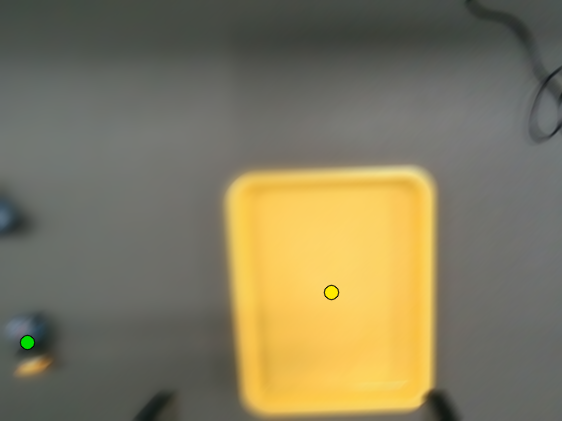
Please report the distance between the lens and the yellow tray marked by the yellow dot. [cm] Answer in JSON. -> {"result_cm": 57.4}
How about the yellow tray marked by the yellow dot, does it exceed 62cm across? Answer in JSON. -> {"result": false}
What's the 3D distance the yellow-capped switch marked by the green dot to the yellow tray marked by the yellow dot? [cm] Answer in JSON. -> {"result_cm": 42.6}
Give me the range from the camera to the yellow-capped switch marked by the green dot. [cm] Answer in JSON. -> {"result_cm": 57.1}
